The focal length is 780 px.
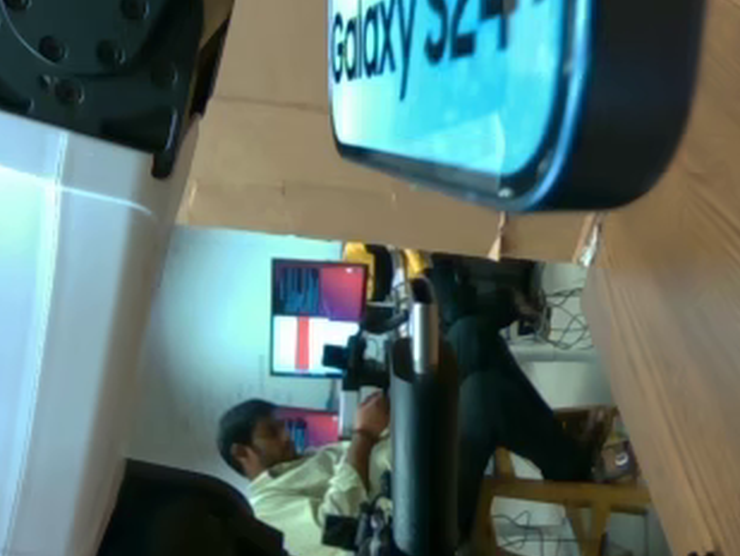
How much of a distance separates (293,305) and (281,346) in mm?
167

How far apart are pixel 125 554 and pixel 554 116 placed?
0.32 metres

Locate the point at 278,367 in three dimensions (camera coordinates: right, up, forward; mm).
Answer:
(-318, -323, 2837)

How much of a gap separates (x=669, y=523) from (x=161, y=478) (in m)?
0.43

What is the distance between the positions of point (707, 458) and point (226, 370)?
292.2 centimetres

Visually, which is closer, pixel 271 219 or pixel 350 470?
pixel 271 219

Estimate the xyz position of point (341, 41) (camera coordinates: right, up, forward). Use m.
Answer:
(-0.004, 0.032, 0.107)

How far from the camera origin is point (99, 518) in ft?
0.97

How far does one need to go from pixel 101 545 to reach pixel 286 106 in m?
0.52

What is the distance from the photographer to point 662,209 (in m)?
0.67

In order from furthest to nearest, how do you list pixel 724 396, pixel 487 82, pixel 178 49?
pixel 724 396 > pixel 178 49 > pixel 487 82

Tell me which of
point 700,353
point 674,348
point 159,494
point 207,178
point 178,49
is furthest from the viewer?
point 207,178

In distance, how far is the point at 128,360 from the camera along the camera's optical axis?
0.872 ft

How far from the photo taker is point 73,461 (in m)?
0.28

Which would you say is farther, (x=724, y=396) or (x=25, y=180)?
(x=724, y=396)

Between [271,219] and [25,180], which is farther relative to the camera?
[271,219]

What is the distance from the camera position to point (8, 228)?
0.779ft

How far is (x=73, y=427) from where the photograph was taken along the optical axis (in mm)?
271

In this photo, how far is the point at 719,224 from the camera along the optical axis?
566 millimetres

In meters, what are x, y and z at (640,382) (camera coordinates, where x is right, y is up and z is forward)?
(0.246, -0.095, 0.684)

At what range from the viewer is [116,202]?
0.23 meters

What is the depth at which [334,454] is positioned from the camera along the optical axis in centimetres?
215.9

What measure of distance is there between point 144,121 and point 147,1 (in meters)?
0.03
